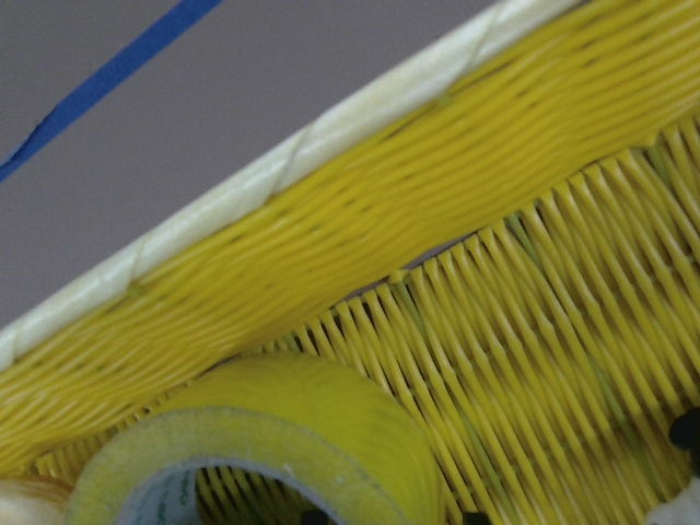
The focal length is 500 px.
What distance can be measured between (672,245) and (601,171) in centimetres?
3.0

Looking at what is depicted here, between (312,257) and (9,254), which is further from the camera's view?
(9,254)

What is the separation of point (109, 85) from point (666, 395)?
0.718 ft

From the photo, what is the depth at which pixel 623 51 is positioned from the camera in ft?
0.371

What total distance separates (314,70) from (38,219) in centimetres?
12.8

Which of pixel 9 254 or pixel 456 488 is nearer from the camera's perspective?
pixel 456 488

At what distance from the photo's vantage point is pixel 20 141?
0.203 m

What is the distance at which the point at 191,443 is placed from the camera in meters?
0.134

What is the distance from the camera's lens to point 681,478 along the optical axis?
0.504 ft

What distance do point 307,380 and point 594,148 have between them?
0.354 feet

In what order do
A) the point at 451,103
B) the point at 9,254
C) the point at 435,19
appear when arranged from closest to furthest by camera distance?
the point at 451,103 → the point at 435,19 → the point at 9,254

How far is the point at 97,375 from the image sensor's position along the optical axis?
6.03 inches

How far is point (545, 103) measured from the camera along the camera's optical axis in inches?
4.71

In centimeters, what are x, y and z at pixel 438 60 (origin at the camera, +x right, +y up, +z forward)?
(1.8, 4.1, 10.2)

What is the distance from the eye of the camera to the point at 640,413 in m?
0.153

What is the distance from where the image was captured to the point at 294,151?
110mm

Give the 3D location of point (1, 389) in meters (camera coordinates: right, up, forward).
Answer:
(-0.098, -0.036, 0.141)

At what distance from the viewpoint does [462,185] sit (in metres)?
0.136

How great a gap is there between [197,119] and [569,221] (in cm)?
13.3

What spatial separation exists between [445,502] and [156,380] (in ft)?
0.343

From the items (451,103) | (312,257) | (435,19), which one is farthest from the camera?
(435,19)

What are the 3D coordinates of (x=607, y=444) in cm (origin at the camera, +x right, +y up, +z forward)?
(8.1, -5.8, 15.8)

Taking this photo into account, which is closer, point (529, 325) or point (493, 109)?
point (493, 109)
